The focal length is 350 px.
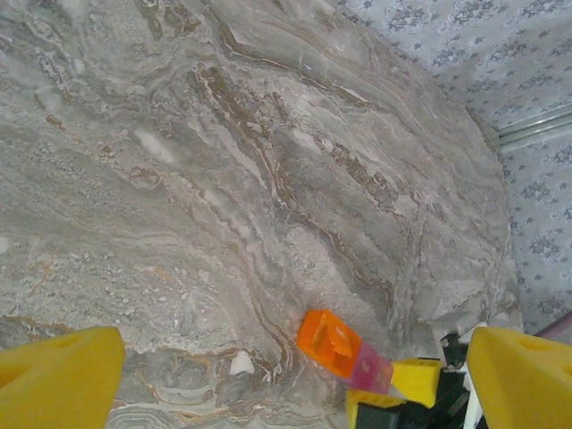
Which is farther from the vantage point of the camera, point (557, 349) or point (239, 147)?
point (239, 147)

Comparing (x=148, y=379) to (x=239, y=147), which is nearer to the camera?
(x=148, y=379)

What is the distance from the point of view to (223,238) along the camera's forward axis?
284mm

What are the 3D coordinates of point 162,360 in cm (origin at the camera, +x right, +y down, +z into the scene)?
(-8.7, 9.9, 23.8)

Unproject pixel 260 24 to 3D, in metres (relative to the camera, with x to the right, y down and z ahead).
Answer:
(-0.030, -0.193, 0.352)

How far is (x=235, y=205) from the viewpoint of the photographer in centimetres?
29.6

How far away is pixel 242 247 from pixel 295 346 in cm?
10.0

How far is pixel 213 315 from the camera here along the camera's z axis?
267mm

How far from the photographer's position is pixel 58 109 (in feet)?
0.740

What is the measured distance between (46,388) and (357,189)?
1.188ft

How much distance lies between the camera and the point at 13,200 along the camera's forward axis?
0.665 ft

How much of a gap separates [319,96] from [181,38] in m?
0.157

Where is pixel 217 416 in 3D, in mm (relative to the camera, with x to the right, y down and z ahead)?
(-53, 148, 254)

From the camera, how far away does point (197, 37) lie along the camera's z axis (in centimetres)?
30.3

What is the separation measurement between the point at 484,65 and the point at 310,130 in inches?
15.31

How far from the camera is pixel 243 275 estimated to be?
0.289 metres

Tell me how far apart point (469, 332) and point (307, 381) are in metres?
0.142

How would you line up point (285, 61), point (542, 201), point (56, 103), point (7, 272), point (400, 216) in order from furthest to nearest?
point (542, 201)
point (400, 216)
point (285, 61)
point (56, 103)
point (7, 272)

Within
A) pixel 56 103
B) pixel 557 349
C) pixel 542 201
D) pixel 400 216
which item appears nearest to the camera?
pixel 557 349

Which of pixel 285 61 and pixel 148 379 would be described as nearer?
pixel 148 379

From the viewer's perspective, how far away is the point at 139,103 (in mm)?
260

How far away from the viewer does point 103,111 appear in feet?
0.795

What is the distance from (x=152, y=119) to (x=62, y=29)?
0.258ft
